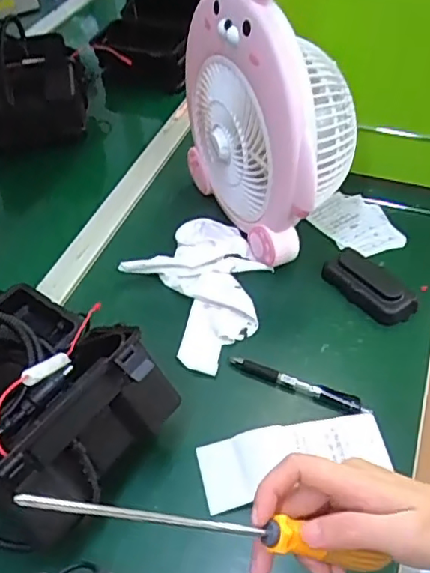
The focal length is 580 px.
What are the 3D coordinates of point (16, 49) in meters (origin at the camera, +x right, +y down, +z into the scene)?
(-0.286, -0.342, 0.844)

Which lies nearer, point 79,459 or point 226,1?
point 79,459

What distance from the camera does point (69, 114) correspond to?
84.0 centimetres

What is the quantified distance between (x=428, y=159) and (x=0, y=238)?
69.0cm

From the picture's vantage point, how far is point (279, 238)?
63.7cm

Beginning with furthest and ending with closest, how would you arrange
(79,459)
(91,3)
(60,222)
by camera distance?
(91,3), (60,222), (79,459)

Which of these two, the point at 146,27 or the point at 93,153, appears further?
the point at 146,27

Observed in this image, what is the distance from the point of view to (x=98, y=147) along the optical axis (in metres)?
0.921

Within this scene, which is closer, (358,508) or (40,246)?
(358,508)

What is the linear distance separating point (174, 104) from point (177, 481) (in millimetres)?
677

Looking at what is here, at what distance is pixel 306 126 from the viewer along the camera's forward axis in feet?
1.780

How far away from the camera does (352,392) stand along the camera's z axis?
552 mm

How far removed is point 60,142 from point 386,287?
1.764 feet

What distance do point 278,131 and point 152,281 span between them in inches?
8.89

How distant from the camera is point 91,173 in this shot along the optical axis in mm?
943

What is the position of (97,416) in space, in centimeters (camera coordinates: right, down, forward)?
(-9.3, 10.3, 46.2)

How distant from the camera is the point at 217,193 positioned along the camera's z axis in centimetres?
72.7

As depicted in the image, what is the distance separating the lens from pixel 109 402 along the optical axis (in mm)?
467

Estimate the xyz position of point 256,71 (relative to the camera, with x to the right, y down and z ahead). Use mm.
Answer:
(39, -203, 551)

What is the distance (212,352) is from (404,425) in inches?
7.80

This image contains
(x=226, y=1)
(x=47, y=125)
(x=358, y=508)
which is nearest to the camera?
(x=358, y=508)

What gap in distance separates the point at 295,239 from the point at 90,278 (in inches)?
9.14

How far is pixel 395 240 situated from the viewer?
2.234 ft
